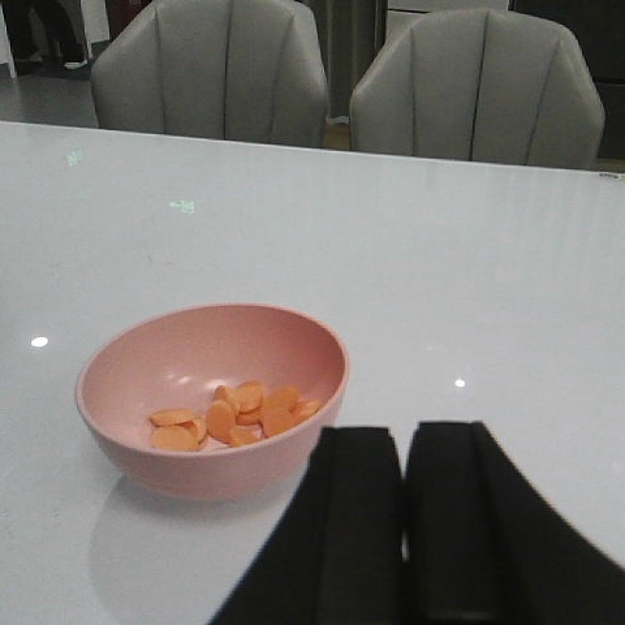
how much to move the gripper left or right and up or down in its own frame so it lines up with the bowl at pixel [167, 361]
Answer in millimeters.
Left: 134 millimetres and down: 95 millimetres

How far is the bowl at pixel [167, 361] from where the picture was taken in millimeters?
375 millimetres

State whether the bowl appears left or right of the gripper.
Left

